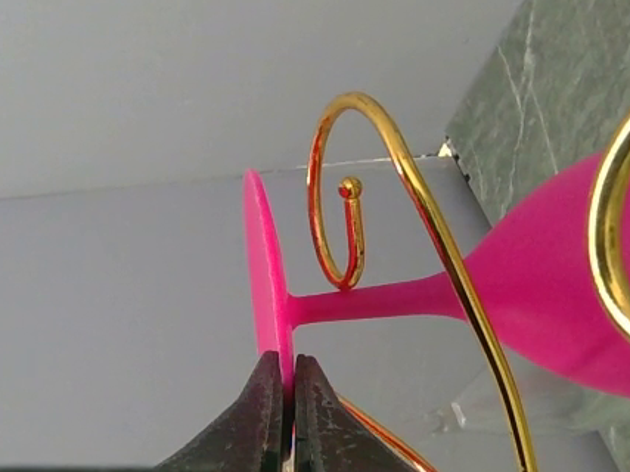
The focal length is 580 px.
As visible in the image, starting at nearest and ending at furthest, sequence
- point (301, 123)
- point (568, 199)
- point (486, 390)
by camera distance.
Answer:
point (568, 199), point (486, 390), point (301, 123)

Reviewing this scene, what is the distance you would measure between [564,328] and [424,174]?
1.801 feet

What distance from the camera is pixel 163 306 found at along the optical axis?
50.0 cm

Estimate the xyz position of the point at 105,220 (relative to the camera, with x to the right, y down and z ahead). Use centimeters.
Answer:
(-19.7, -1.4, 53.8)

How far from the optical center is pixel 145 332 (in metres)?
0.482

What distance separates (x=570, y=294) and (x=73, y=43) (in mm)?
408

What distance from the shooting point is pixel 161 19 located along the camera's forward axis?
0.442m

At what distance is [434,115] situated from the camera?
2.111 ft

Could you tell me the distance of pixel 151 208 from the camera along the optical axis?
55.8 cm

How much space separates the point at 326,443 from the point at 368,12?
0.474m

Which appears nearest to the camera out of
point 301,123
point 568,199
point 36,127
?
point 568,199

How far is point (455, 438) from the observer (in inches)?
19.49

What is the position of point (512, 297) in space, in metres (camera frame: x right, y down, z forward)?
(0.052, 0.016, 0.151)

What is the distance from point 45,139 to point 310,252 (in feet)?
0.853

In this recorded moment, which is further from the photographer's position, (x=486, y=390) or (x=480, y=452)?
(x=486, y=390)

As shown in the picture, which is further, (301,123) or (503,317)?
(301,123)

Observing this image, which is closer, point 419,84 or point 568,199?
point 568,199

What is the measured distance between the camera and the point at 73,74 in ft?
1.481

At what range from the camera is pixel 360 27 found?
0.512 meters

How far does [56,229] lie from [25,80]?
0.450 ft

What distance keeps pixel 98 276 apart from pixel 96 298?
0.023m

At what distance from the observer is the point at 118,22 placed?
0.432 m

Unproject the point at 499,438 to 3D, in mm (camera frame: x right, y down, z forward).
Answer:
(165, 181, 504)
